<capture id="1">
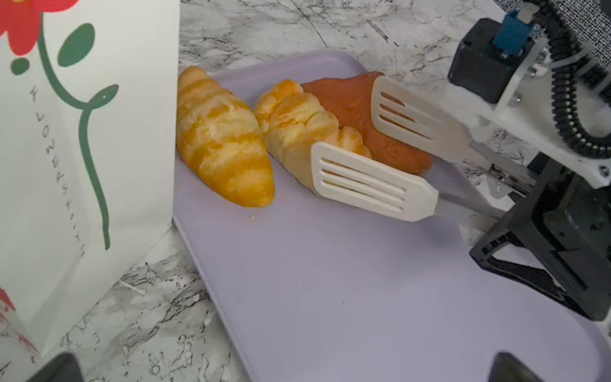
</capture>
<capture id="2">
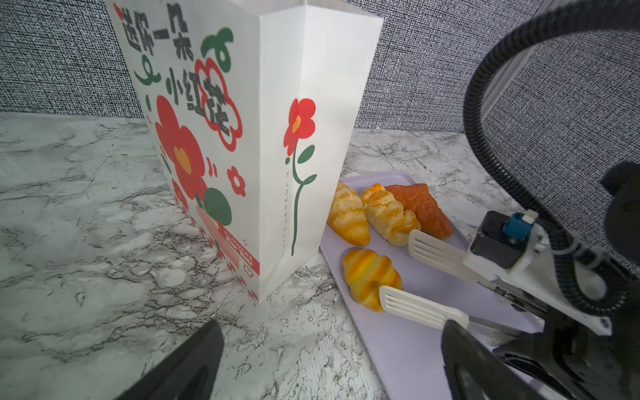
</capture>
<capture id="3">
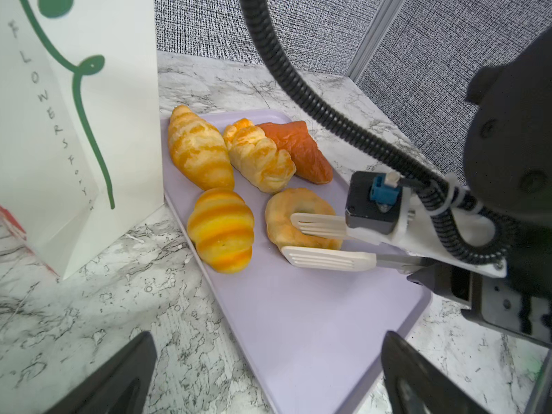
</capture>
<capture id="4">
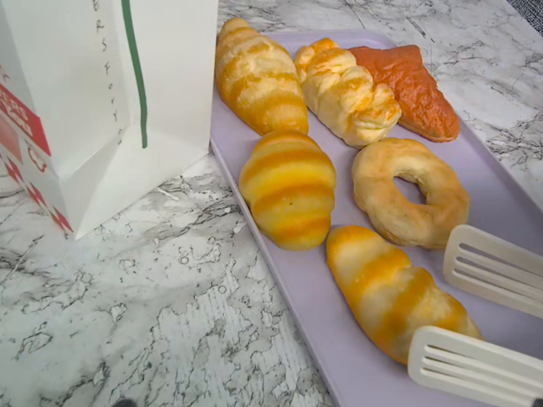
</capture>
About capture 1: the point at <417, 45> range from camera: 550 millimetres
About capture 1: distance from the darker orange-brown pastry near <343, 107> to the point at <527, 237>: 196 millimetres
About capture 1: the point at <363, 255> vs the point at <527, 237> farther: The point at <363, 255>
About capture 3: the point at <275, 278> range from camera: 255 millimetres
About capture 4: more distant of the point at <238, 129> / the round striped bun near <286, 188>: The point at <238, 129>
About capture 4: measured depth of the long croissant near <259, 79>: 322 millimetres
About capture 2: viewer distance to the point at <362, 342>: 272 millimetres
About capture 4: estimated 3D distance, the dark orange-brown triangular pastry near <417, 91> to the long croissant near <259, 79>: 156 millimetres
